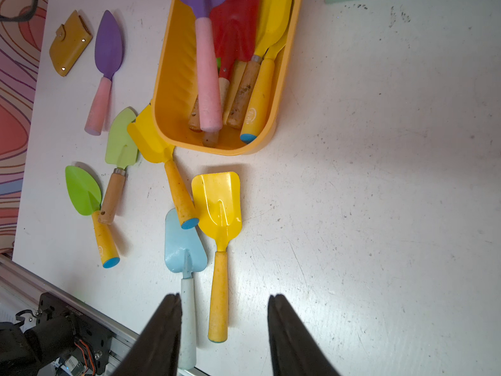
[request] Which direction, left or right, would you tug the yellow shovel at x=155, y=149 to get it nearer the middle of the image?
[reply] right
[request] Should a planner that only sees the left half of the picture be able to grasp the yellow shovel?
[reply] yes
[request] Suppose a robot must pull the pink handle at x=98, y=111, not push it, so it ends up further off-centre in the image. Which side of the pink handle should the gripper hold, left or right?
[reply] left
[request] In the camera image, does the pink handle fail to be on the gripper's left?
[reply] no
